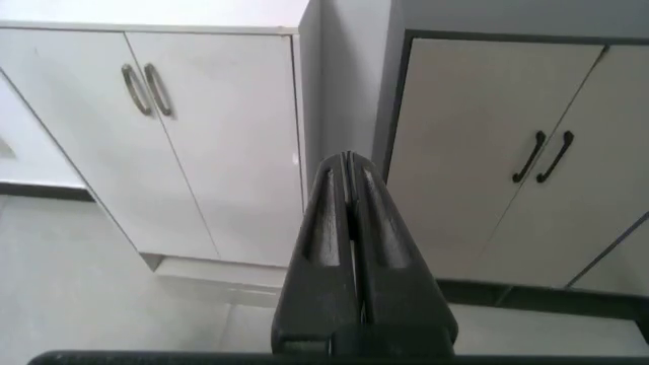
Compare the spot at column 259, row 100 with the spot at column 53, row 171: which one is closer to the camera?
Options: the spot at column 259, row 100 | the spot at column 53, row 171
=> the spot at column 259, row 100
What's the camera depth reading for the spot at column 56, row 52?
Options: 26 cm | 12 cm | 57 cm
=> 57 cm
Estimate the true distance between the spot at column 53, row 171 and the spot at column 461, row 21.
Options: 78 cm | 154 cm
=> 154 cm
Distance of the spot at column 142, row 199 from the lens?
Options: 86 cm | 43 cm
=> 86 cm
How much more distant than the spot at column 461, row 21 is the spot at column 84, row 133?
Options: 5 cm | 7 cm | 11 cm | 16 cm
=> 16 cm
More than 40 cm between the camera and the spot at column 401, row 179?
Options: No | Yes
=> Yes
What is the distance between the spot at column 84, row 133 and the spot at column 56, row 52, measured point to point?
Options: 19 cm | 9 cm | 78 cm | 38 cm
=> 19 cm
